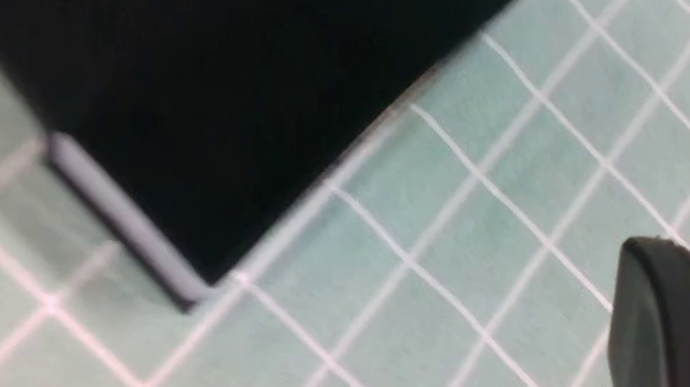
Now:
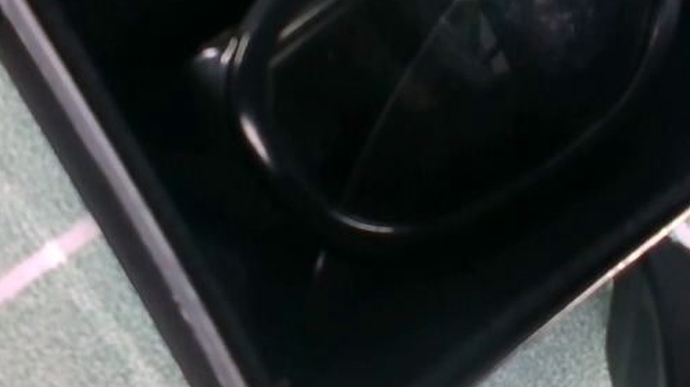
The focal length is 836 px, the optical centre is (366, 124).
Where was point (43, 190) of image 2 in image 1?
[87, 233]
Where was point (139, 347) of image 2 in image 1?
[134, 288]
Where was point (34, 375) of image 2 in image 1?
[95, 303]
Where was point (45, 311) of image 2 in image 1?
[95, 279]
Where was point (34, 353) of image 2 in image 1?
[93, 295]
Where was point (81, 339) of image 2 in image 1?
[111, 288]
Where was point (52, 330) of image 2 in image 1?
[99, 286]
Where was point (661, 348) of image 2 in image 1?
on the gripper
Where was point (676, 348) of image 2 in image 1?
on the gripper
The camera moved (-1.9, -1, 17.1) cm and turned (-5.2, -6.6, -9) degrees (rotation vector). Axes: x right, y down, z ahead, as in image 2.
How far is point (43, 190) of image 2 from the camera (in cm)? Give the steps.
In image 1: (87, 233)
Lens distortion: small
With the camera's turn undone = (87, 233) rotated by (5.2, 6.6, 9) degrees = (184, 119)
Disparity in x = 184 - 43 = 141 px
Pixels from centre = 184 - 366 = -182 px
Depth = (focal length · move right - pixels from centre · move ahead) / disparity = (836 · (-1.9) - (-182) · 17.1) / 141 = (-1588.4 - (-3112.2)) / 141 = 1523.8 / 141 = 10.8 cm
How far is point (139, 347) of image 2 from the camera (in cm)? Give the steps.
In image 1: (134, 288)
Lens distortion: small
With the camera's turn undone = (134, 288) rotated by (5.2, 6.6, 9) degrees = (221, 178)
Disparity in y = 178 - 347 = -169 px
Pixels from centre = 178 - 124 = 54 px
Depth = (focal length · move down - pixels from centre · move ahead) / disparity = (836 · (-1) - 54 · 17.1) / (-169) = (-836 - 923.4) / (-169) = -1759.4 / (-169) = 10.4 cm
